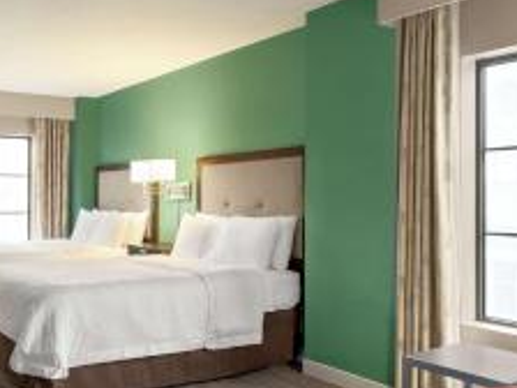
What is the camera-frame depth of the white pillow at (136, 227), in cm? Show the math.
Opposite edges: (138, 211), (136, 245)
Real size parallel to the image plane ~ 35.5 cm
Size in the image = sqrt((138 - 136)**2 + (245 - 211)**2) = 34 px
Focal length ~ 640 px
Distance from the camera = focal length * real size / size in the image = 640 * 35.5 / 34 = 668.2 cm
